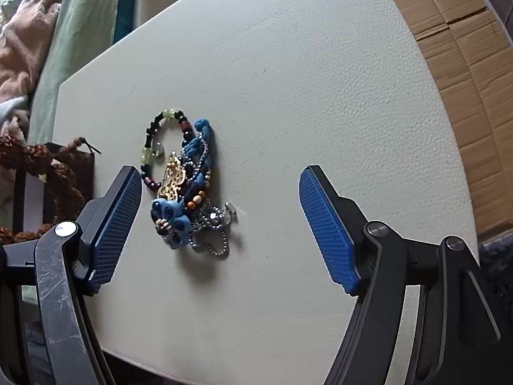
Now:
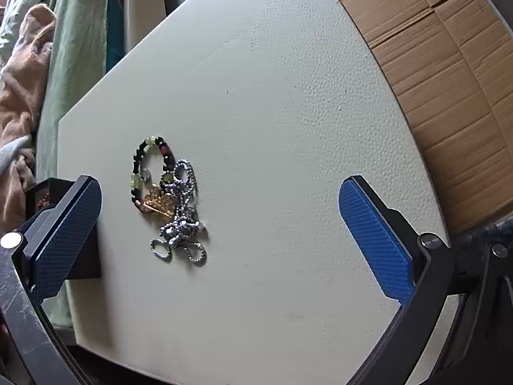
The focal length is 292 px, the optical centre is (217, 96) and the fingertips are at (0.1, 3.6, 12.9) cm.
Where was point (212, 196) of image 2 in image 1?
[235, 180]
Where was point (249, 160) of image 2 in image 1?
[282, 144]
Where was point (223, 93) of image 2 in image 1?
[256, 72]
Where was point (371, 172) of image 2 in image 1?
[414, 169]
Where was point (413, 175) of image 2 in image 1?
[453, 175]
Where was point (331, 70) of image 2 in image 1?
[380, 62]
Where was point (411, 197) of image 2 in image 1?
[449, 197]
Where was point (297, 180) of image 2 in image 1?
[335, 170]
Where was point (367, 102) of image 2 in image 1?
[415, 99]
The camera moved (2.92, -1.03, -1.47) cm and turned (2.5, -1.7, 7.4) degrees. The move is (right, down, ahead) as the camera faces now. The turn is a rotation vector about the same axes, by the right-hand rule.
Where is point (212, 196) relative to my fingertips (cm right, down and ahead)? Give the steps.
In image 1: (235, 180)
Lens distortion: small
With the camera's turn undone = (235, 180) rotated by (-2.5, 1.7, -7.4) degrees = (256, 191)
Shift in x = 256 - 212 = 44 px
Pixels from centre = 256 - 217 = 39 px
Depth = (focal length * move right - pixels from centre * move ahead) / shift = (292 * 2.92 - 39 * (-1.47)) / 44 = (852.64 - (-57.33)) / 44 = 909.97 / 44 = 20.7 cm
Right of the camera ~ -0.3 cm
Down from the camera ~ 7.4 cm
From the fingertips = (right, down, depth) - fingertips = (-0.3, 7.4, 20.7) - (0.1, 3.6, 12.9) = (-0.4, 3.8, 7.8) cm
Is that point where the fingertips would close? no
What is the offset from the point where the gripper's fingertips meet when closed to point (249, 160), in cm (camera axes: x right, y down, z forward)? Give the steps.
In image 1: (282, 144)
Lens distortion: small
With the camera's turn undone = (282, 144) rotated by (-2.5, 1.7, -7.4) degrees = (298, 148)
Shift in x = 298 - 249 = 49 px
Pixels from centre = 298 - 217 = 81 px
Depth = (focal length * move right - pixels from centre * move ahead) / shift = (292 * 2.92 - 81 * (-1.47)) / 49 = (852.64 - (-119.07)) / 49 = 971.71 / 49 = 19.8 cm
Right of the camera = (x - centre x) * depth / focal length = (249 - 217) * 19.8 / 292 = 2.2 cm
Down from the camera = (y - centre y) * depth / focal length = (160 - 96) * 19.8 / 292 = 4.3 cm
From the fingertips = (right, down, depth) - fingertips = (2.2, 4.3, 19.8) - (0.1, 3.6, 12.9) = (2.1, 0.7, 6.9) cm
Is that point where the fingertips would close? no
